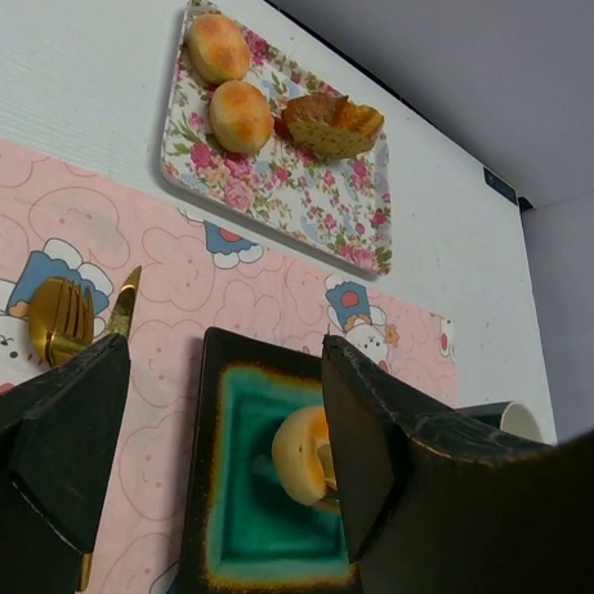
The gap from the gripper tips to the gold knife at (120, 320) is around 9.1 inches.
Projected onto the approach axis, the distance from the fingertips to the plate at (326, 204) comes to 13.1 inches.
Measured left/right from the fingertips, the plate at (326, 204) sits 3.7 inches right.
Looking down the gripper's axis, the fingertips are behind the bread at (241, 117) by 12.5 inches.
